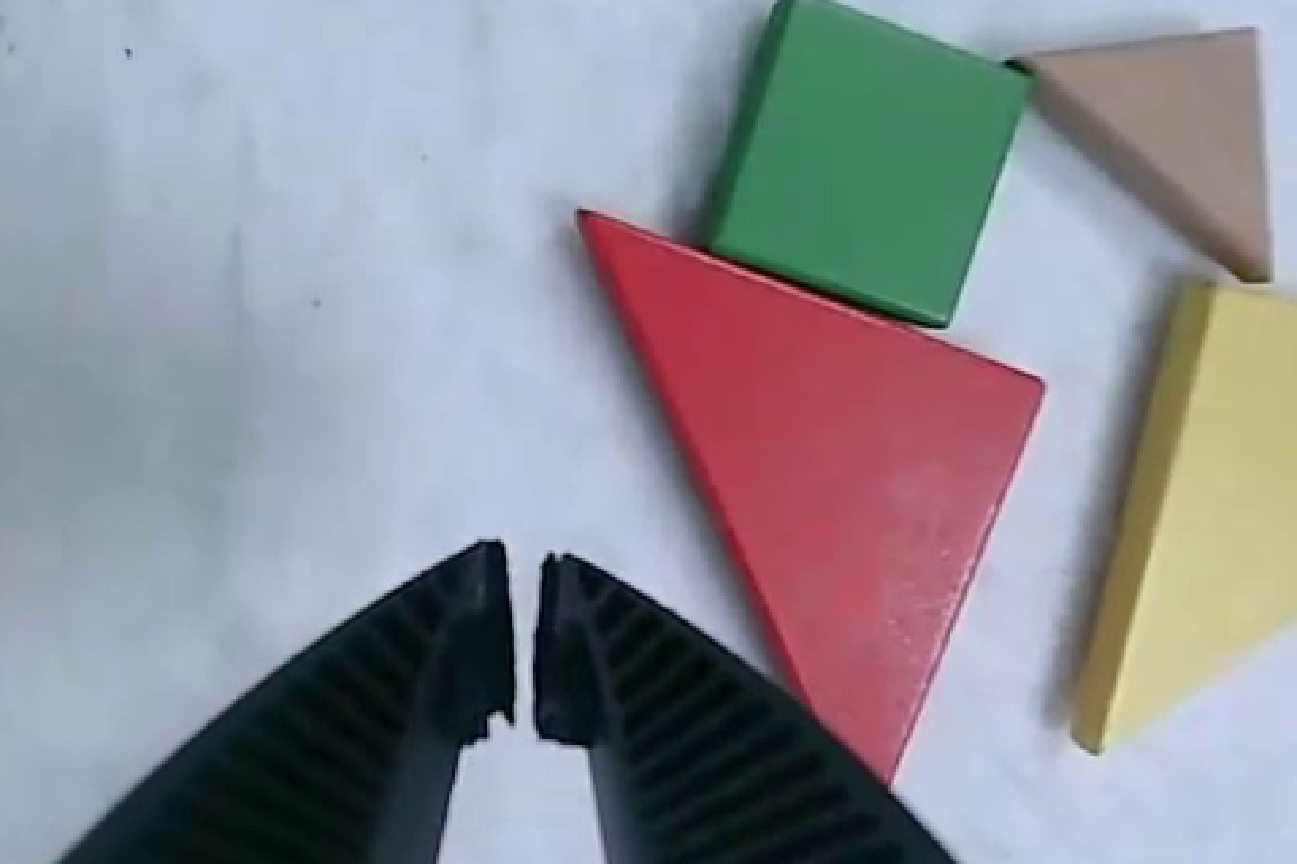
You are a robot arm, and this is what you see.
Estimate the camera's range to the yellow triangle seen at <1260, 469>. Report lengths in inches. Roughly 6.8 inches from the viewpoint.
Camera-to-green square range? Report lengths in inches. Maybe 6.3 inches.
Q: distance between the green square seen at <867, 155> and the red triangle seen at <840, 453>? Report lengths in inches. Around 1.6 inches, point to point.
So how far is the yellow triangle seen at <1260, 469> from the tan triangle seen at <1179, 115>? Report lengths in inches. Roughly 2.0 inches.
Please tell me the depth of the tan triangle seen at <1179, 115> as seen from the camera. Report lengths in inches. Roughly 6.6 inches.
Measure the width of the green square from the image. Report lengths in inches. Just about 1.4 inches.
